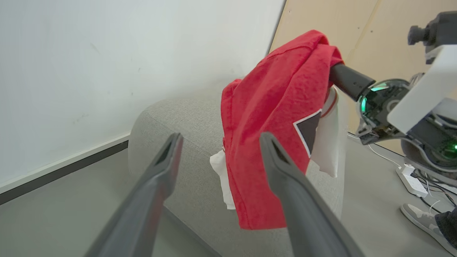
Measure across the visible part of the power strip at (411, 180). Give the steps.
Physical size ~ 18.9 cm
Opposite edges: (403, 167), (421, 197)
Size in the image = sqrt((421 - 403)**2 + (197 - 167)**2) = 35 px
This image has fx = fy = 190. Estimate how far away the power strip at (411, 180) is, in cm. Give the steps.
Distance from the camera = focal length * physical size / size in the image = 190 * 18.9 / 35 = 102.6 cm
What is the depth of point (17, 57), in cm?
43.2
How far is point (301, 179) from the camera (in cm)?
7.5
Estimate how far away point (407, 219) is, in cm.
86.4
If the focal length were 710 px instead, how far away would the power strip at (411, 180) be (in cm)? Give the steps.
Distance from the camera = focal length * physical size / size in the image = 710 * 18.9 / 35 = 383.4 cm
